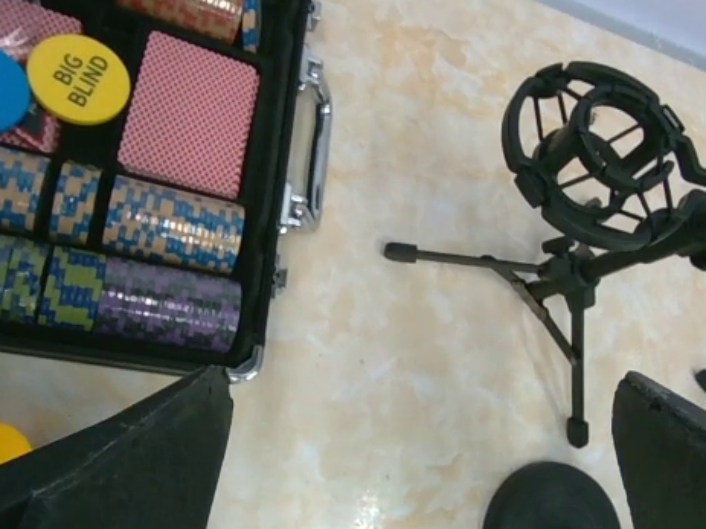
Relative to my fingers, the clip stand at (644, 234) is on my right.
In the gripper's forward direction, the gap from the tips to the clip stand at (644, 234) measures 13.4 cm.
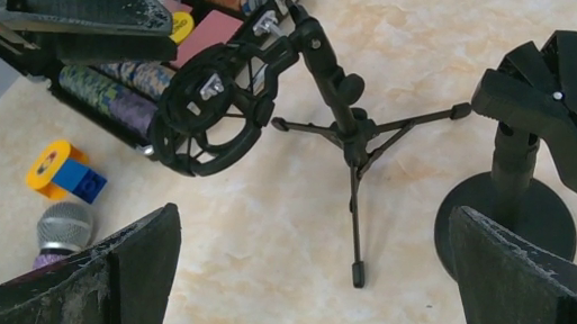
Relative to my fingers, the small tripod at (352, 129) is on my right.
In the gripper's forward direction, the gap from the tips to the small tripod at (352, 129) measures 18.5 cm.
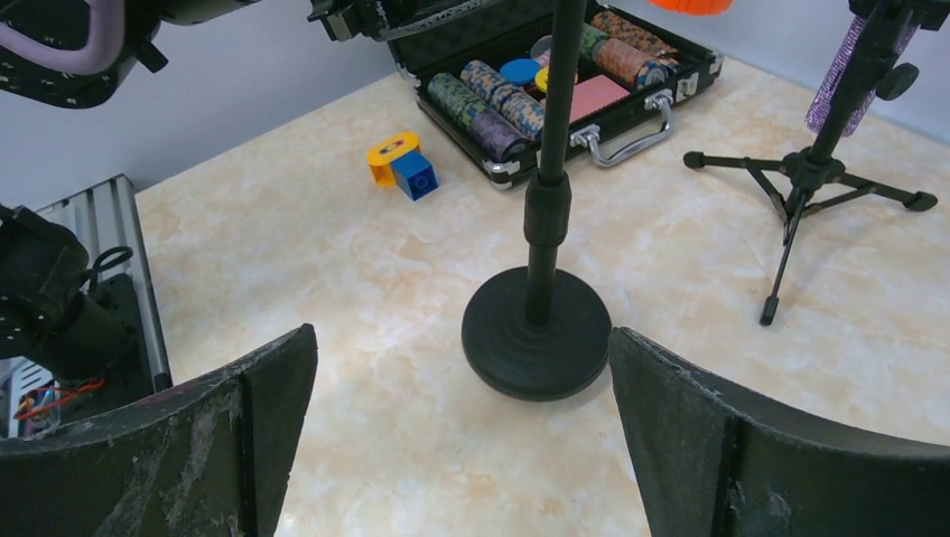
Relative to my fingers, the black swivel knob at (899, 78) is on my right.
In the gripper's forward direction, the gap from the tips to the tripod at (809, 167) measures 21.3 cm.
